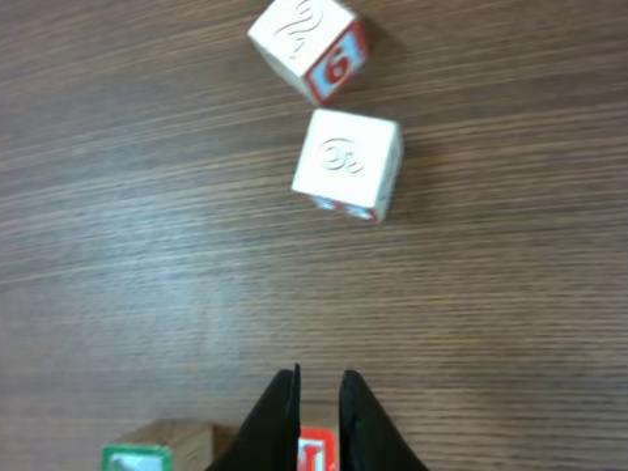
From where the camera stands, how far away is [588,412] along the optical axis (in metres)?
0.142

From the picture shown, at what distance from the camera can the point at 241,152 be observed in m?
0.189

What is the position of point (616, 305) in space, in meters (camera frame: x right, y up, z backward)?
(0.104, -0.024, -0.143)

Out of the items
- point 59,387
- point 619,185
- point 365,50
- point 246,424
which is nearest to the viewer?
point 246,424

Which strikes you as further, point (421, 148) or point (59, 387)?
point (59, 387)

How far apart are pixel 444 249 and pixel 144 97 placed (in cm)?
15.7

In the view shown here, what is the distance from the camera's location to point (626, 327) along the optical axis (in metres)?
0.142

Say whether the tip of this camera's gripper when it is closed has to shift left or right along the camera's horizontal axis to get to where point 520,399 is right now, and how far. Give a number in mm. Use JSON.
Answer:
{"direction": "right", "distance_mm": 72}

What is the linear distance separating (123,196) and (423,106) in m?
0.142

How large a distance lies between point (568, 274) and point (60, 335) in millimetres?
220

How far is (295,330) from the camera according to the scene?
17.2 cm

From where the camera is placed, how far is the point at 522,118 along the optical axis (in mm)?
159

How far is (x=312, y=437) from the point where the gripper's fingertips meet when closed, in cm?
7.7

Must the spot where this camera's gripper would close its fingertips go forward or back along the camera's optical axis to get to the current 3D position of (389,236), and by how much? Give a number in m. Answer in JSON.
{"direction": "forward", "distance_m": 0.072}

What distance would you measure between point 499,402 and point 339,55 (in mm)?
140

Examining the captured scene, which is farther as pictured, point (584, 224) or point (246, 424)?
point (584, 224)

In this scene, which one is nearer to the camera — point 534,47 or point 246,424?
point 246,424

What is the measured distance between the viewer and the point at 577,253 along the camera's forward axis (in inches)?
5.85

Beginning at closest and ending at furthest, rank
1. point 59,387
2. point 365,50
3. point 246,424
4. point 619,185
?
point 246,424
point 619,185
point 365,50
point 59,387

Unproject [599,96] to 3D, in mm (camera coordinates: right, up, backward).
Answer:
(105, 51, -153)

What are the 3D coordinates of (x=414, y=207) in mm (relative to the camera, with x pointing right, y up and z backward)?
(39, 11, -166)

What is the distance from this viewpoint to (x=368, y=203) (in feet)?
0.461

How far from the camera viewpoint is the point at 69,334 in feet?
0.658

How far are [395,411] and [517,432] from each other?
4.2 cm

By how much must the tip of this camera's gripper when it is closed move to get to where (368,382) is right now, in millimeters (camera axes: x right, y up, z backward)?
(20, -22, -67)

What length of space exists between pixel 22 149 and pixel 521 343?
0.830ft

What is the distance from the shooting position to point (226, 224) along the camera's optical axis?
18.6 centimetres
